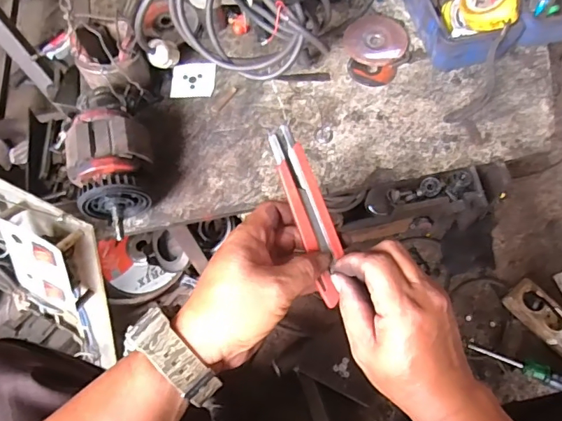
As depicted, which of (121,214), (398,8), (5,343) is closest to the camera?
(5,343)

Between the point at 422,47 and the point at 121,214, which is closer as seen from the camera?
the point at 121,214

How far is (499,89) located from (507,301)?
14.74 inches

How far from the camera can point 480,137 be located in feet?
2.012

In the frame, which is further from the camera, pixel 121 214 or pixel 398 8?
pixel 398 8

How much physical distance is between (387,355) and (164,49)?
48.5 centimetres

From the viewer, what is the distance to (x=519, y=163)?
3.086ft

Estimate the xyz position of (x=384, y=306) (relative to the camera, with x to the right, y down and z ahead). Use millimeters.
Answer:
(73, 67, 325)

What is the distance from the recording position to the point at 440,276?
0.848 metres

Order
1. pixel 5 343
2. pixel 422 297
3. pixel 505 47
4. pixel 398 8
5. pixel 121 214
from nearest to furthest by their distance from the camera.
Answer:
1. pixel 422 297
2. pixel 5 343
3. pixel 121 214
4. pixel 505 47
5. pixel 398 8

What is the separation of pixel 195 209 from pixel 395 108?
29.9 cm

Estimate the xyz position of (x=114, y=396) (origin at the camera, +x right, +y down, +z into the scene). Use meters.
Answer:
(-0.103, 0.117, 0.301)

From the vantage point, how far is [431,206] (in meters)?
0.585

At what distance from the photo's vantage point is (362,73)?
65.7 centimetres

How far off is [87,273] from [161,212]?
0.397ft

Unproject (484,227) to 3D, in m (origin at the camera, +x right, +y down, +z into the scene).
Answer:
(0.382, 0.033, 0.859)

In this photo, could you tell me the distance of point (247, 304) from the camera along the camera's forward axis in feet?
1.086

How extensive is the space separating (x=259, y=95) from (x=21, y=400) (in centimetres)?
45.1

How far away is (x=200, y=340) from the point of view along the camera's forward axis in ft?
1.060

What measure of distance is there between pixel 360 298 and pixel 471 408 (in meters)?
0.107

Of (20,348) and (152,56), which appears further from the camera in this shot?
(152,56)

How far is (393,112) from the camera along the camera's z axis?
24.89 inches

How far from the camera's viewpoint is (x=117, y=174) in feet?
1.725
